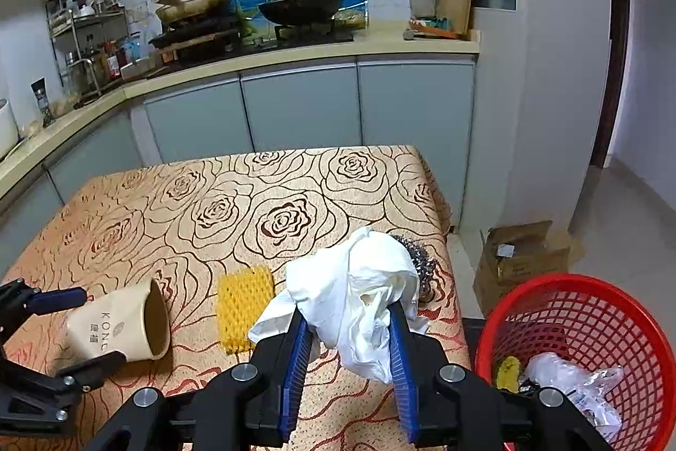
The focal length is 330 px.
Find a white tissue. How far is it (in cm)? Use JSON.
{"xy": [344, 287], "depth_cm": 11.0}
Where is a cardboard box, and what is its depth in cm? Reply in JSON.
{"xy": [539, 253], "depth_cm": 91.7}
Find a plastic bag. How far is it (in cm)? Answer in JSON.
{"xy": [587, 390], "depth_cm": 22.5}
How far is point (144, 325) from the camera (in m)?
0.205
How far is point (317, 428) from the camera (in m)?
0.183
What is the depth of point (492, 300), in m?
0.959
